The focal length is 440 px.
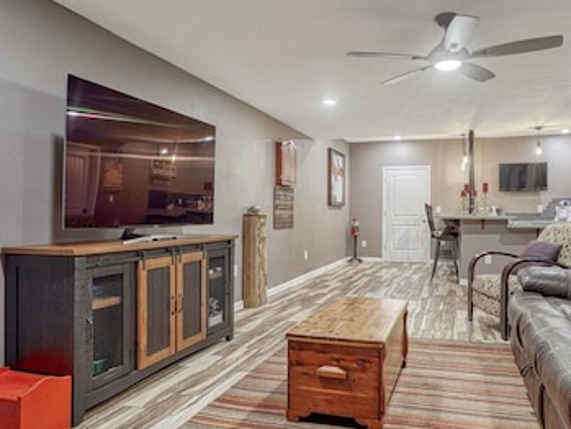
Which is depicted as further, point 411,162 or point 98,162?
point 411,162

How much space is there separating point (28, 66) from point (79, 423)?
6.39 ft

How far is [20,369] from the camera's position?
8.16 feet

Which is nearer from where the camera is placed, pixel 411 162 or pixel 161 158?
pixel 161 158

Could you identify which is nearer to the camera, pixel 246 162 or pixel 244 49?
pixel 244 49

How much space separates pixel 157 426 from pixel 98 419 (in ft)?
1.12

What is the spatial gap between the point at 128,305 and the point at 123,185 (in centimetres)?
74

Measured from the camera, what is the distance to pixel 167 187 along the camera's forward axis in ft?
10.7

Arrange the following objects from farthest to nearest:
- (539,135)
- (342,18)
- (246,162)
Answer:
1. (539,135)
2. (246,162)
3. (342,18)

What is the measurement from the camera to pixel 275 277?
5838mm

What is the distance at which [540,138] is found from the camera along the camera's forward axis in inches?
303

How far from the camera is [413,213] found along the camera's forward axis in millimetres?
8764

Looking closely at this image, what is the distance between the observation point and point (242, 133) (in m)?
5.05

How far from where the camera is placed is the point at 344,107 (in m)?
5.17

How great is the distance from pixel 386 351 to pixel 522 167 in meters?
6.98

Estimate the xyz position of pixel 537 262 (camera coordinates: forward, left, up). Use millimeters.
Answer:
(3525, -2138, -406)

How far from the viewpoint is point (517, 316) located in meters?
2.74

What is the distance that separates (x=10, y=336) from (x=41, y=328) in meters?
0.22

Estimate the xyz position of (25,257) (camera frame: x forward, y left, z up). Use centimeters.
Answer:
(248, 133, -22)

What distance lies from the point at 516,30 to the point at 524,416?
244 centimetres

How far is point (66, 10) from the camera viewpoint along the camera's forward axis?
9.49 ft

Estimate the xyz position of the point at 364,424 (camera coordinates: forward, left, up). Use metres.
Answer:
(2.16, -0.40, -1.04)

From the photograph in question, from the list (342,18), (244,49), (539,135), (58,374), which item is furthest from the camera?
(539,135)
